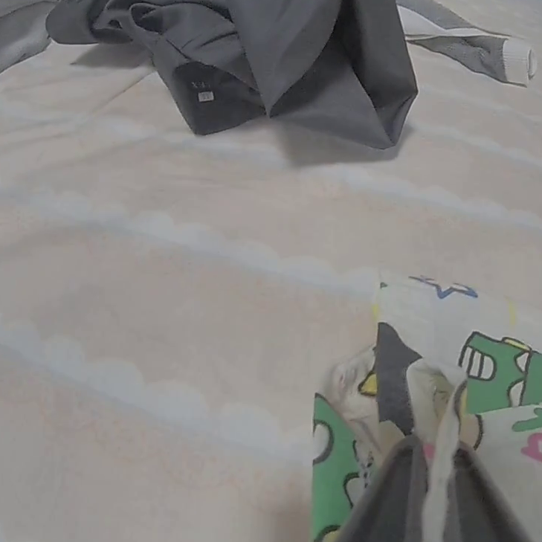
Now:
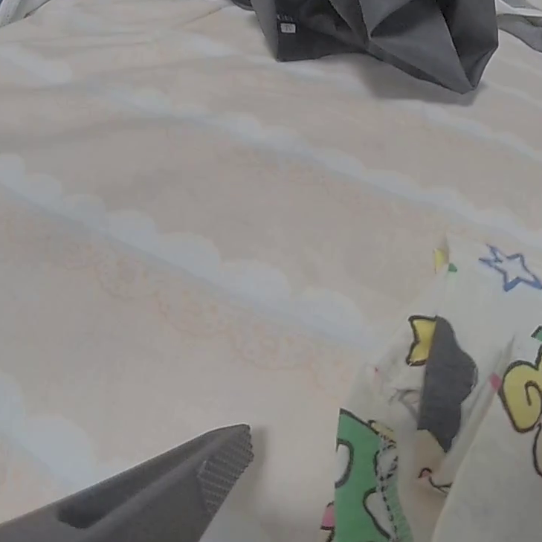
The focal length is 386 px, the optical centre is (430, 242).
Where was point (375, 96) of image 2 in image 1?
[292, 165]
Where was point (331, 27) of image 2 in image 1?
[245, 93]
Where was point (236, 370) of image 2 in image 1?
[170, 492]
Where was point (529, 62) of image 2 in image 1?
[466, 89]
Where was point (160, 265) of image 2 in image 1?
[94, 393]
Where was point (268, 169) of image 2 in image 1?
[183, 275]
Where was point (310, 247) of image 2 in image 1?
[226, 360]
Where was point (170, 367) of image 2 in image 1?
[115, 493]
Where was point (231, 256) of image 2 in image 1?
[154, 378]
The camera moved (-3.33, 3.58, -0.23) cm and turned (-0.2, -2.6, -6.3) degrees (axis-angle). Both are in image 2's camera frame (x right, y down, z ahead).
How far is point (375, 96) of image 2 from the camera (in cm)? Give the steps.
Same point in image 1: (292, 165)
Lens distortion: too large to triangulate
Depth by eye ~ 23.2 cm
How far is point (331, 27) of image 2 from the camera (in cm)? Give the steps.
Same point in image 1: (245, 93)
Lens distortion: too large to triangulate
Depth by eye ~ 24.6 cm
